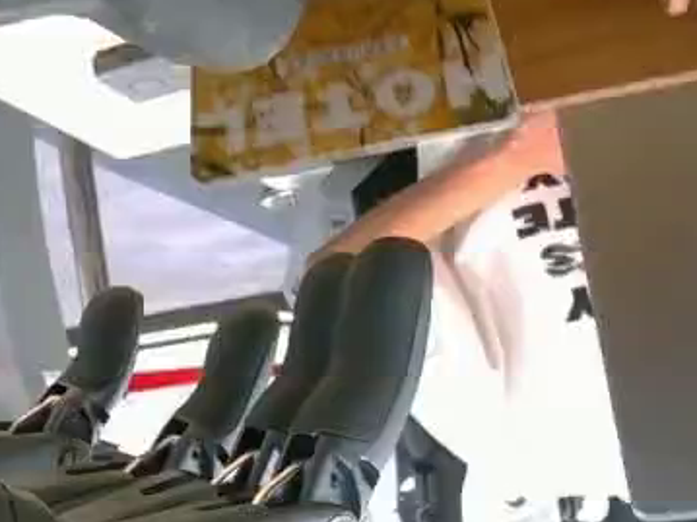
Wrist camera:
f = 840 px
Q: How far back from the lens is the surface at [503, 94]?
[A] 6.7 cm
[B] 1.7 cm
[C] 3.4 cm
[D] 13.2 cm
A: D
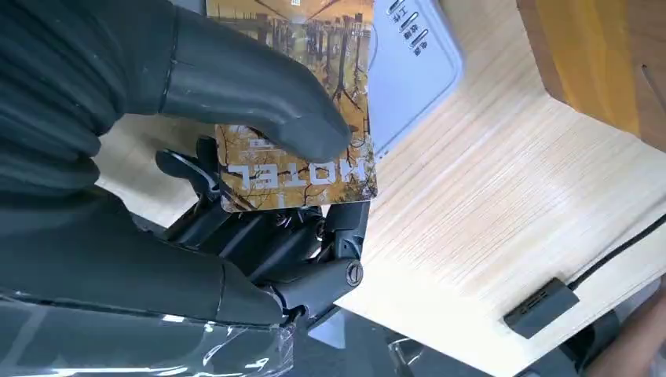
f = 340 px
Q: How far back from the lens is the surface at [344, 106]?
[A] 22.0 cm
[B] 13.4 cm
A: B
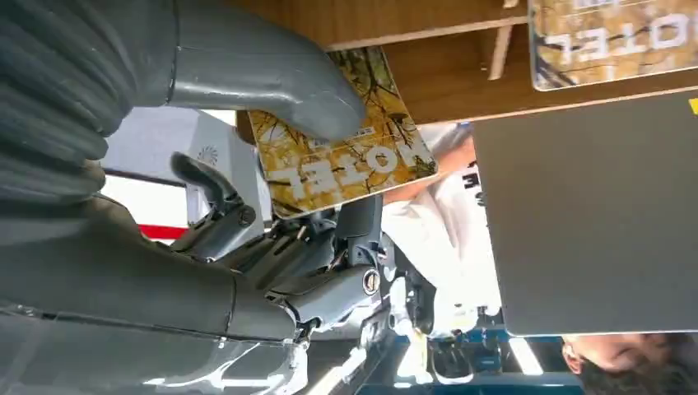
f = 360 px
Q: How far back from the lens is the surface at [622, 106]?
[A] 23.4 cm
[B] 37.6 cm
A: A
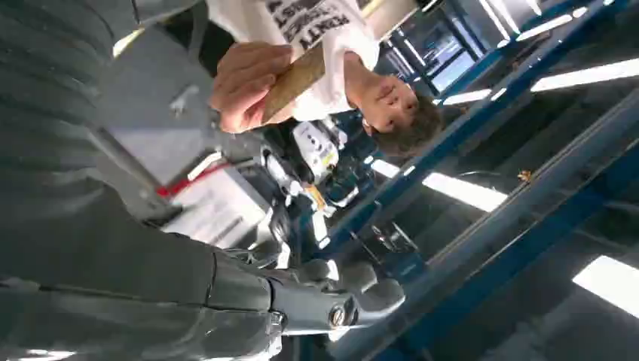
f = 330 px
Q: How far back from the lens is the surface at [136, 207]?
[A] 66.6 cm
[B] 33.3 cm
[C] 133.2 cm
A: C
